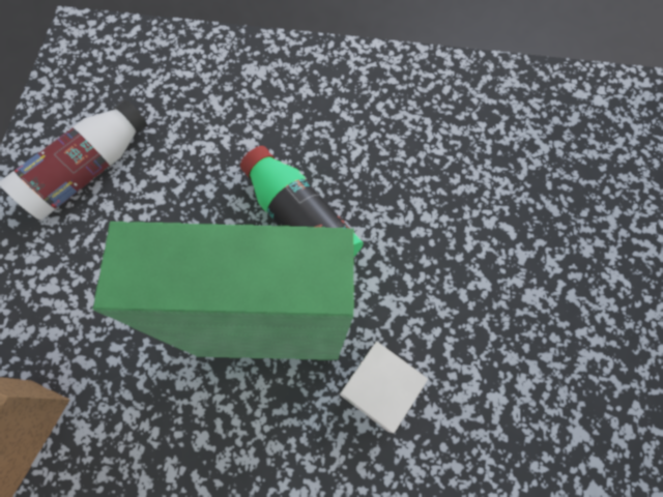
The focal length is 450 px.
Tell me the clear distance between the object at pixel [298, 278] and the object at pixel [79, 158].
157 mm
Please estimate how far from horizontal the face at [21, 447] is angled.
90 degrees
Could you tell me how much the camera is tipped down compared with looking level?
70 degrees
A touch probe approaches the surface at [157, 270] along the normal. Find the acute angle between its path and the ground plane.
90 degrees
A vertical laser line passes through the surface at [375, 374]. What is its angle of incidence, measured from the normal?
0 degrees
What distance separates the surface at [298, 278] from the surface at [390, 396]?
176 mm
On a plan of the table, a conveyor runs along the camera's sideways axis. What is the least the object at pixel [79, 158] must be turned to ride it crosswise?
38 degrees
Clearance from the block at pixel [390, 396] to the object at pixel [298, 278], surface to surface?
17 mm
